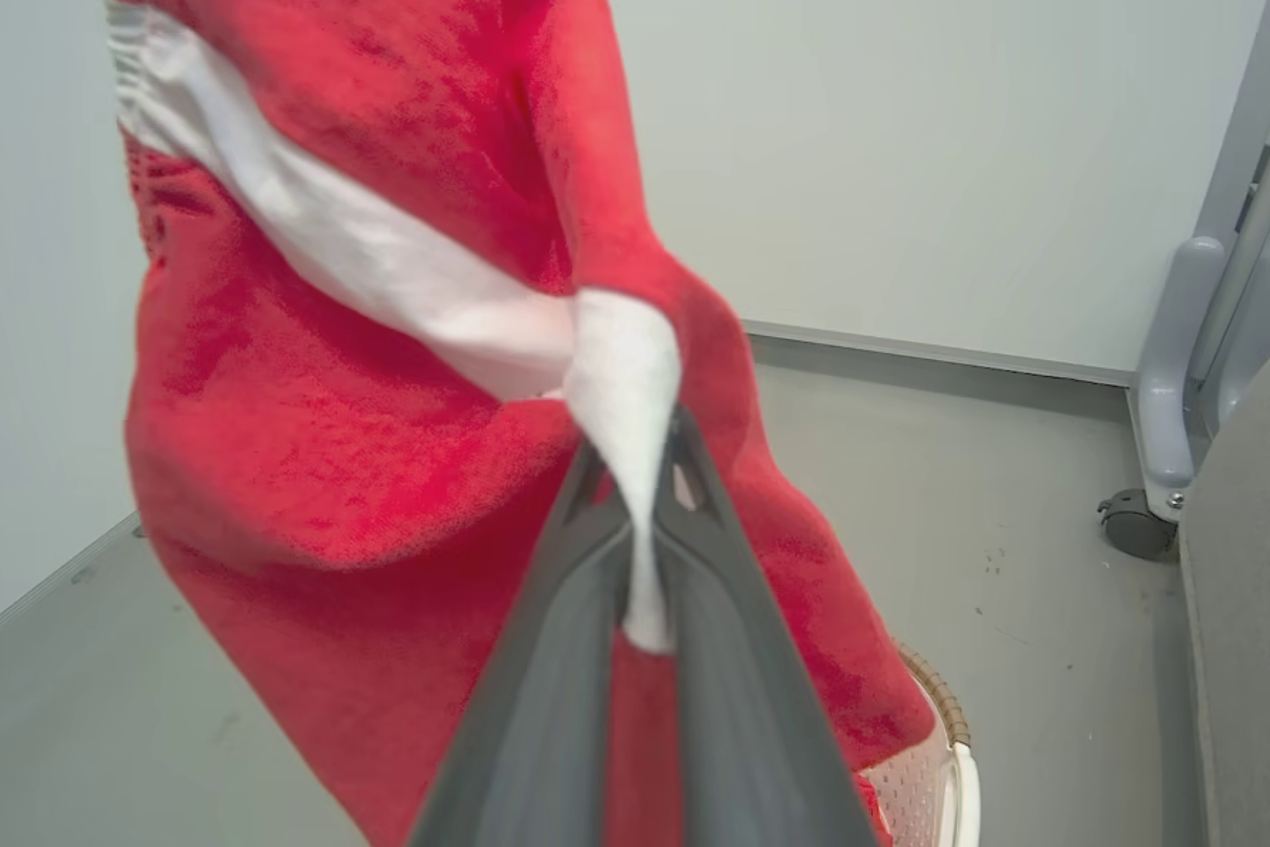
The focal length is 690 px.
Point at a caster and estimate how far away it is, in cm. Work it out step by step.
Location: (1139, 531)
Edge pixels: (1110, 498), (1167, 560)
Size in pixels = √((1167 − 1110)² + (560 − 498)²) = 84 px
True size ≈ 7.6 cm
Distance from the camera = focal length × true size / size in pixels = 690 × 7.6 / 84 = 62.4 cm
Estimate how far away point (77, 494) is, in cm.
69.9
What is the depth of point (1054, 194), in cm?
69.2
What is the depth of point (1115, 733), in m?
0.537
